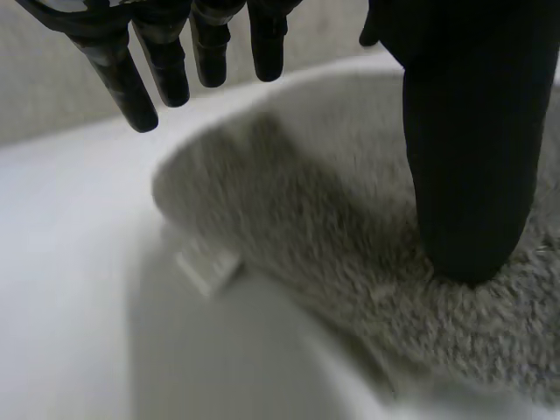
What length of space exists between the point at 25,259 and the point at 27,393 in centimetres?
15.2

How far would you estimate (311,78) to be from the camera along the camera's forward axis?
2.031 ft

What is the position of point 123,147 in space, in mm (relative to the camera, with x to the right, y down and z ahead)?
(-233, -97, 507)

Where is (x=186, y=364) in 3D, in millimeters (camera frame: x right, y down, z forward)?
(-74, 119, 267)

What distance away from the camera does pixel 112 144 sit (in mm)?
514

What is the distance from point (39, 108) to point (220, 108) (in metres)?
0.287

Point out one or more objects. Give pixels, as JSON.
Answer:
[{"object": "small label", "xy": [208, 269]}]

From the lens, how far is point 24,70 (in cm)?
51.8

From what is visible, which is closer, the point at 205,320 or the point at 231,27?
the point at 205,320

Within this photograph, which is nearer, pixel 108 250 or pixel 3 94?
pixel 108 250

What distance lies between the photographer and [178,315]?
29.9 centimetres

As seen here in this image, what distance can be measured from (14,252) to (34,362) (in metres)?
0.147

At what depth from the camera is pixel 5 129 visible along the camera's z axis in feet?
1.775

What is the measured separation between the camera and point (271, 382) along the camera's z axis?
0.253m

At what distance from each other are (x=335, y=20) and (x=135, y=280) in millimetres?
603

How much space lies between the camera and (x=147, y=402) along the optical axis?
247 millimetres

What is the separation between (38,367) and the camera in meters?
0.270
